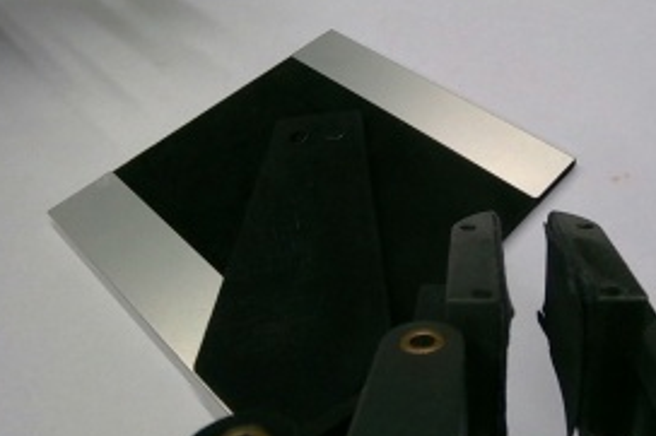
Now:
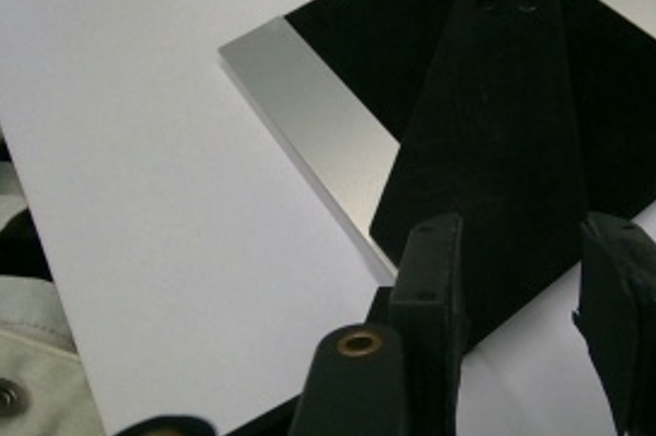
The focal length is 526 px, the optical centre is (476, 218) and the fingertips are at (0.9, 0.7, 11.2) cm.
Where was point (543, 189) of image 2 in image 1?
[351, 300]
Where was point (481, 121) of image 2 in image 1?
[295, 247]
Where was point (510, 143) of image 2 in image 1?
[321, 263]
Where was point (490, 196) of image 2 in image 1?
[303, 316]
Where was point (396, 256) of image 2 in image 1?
[220, 388]
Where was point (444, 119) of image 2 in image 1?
[263, 250]
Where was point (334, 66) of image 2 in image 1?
[162, 213]
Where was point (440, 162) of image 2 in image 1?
[258, 291]
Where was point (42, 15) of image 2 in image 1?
out of view
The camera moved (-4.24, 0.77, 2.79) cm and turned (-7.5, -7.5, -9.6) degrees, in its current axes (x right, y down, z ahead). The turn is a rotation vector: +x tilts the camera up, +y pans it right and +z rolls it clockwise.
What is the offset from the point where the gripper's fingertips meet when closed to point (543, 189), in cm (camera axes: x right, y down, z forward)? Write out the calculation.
Same point in image 1: (351, 300)
Lens distortion: small
With the camera's turn undone = (351, 300) rotated by (7.5, 7.5, 9.6) degrees = (417, 214)
Parallax in x = 417 − 543 = -126 px
Pixels from centre = 417 − 476 = -59 px
Depth = (focal length × move right − pixels from centre × move ahead) / parallax = (526 × (-4.24) − (-59) × 2.79) / (-126) = (-2230.24 − (-164.61)) / (-126) = -2065.63 / (-126) = 16.4 cm
Right of the camera = (x − centre x) × depth / focal length = (543 − 476) × 16.4 / 526 = 2.1 cm
Down from the camera = (y − centre y) × depth / focal length = (189 − 218) × 16.4 / 526 = -0.9 cm
From the fingertips = (right, down, depth) − fingertips = (2.1, -0.9, 16.4) − (0.9, 0.7, 11.2) = (1.2, -1.6, 5.2) cm
If I closed now, would that point be between the fingertips? no
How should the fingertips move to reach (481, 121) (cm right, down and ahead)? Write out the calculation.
Same point in image 1: (295, 247)
Lens distortion: small
With the camera's turn undone = (295, 247) rotated by (7.5, 7.5, 9.6) degrees = (372, 154)
Parallax in x = 372 − 481 = -109 px
Pixels from centre = 372 − 476 = -104 px
Depth = (focal length × move right − pixels from centre × move ahead) / parallax = (526 × (-4.24) − (-104) × 2.79) / (-109) = (-2230.24 − (-290.16)) / (-109) = -1940.08 / (-109) = 17.8 cm
Right of the camera = (x − centre x) × depth / focal length = (481 − 476) × 17.8 / 526 = 0.2 cm
Down from the camera = (y − centre y) × depth / focal length = (121 − 218) × 17.8 / 526 = -3.3 cm
From the fingertips = (right, down, depth) − fingertips = (0.2, -3.3, 17.8) − (0.9, 0.7, 11.2) = (-0.7, -4.0, 6.6) cm
If I closed now, would that point be between the fingertips? no
